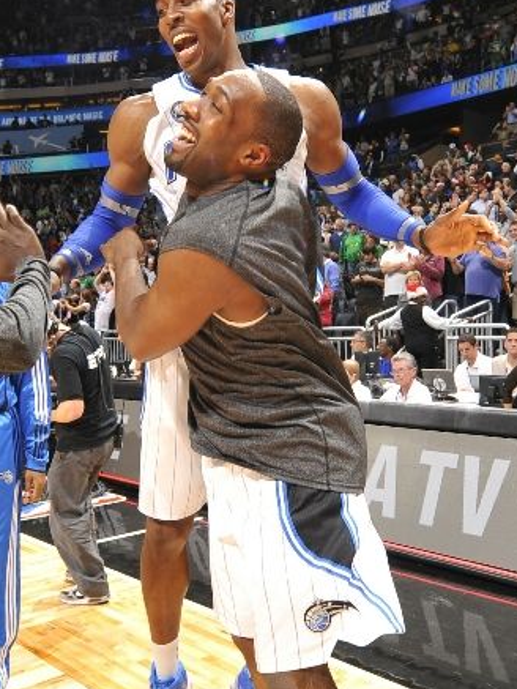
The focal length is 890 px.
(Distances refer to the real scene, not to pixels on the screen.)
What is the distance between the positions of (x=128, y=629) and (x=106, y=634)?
0.12 metres

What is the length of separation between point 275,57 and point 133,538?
80.7ft

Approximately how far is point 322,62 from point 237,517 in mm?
27222

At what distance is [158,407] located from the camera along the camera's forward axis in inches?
95.4

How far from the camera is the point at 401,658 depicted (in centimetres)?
395

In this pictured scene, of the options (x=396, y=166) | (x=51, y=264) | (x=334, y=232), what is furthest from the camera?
(x=396, y=166)

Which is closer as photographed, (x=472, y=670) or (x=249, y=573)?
(x=249, y=573)

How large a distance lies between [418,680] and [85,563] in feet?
7.02

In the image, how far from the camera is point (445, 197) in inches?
625

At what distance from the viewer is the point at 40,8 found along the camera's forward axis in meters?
35.5

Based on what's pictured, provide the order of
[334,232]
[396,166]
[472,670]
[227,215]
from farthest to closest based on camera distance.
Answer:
[396,166]
[334,232]
[472,670]
[227,215]

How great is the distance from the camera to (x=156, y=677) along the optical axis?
8.60 feet

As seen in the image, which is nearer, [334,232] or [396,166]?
[334,232]

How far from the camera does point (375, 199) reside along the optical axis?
2.59m

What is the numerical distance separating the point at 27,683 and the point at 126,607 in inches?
44.6

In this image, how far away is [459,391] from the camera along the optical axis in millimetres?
6756

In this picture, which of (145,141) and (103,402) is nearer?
(145,141)

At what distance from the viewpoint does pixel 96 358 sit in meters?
5.15

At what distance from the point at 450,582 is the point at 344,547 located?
365 centimetres

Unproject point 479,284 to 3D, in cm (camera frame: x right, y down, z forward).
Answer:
(251, -65, 1020)

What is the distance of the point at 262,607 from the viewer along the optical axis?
1.69 metres

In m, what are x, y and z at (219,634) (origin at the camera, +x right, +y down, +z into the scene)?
(-0.19, 1.43, 4.23)

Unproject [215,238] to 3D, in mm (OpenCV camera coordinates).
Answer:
(-77, -184, 1646)
